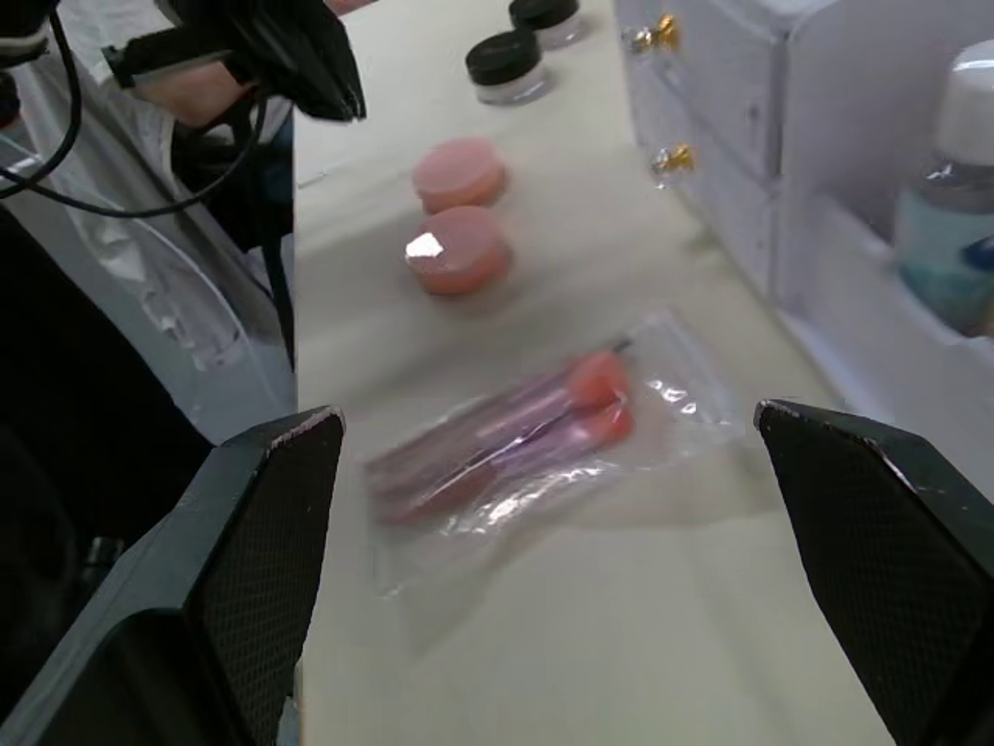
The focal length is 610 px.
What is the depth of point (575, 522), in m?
0.22
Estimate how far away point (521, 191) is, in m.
0.36
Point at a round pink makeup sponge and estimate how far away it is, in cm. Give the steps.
Location: (460, 171)
Opposite edges: (413, 181), (503, 166)
Span in the image = sqrt((503 - 413)^2 + (181 - 166)^2) = 91 px
Real span: about 5.7 cm
Distance = focal length * real span / span in the image = 610 * 5.7 / 91 = 38.2 cm
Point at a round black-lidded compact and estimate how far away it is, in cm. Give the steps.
Location: (505, 69)
Opposite edges: (472, 81), (540, 58)
Span in the image = sqrt((540 - 472)^2 + (81 - 58)^2) = 72 px
Real span: about 4.9 cm
Distance = focal length * real span / span in the image = 610 * 4.9 / 72 = 41.5 cm
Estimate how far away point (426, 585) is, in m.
0.23
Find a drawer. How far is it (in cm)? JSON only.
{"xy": [733, 202], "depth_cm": 24.0}
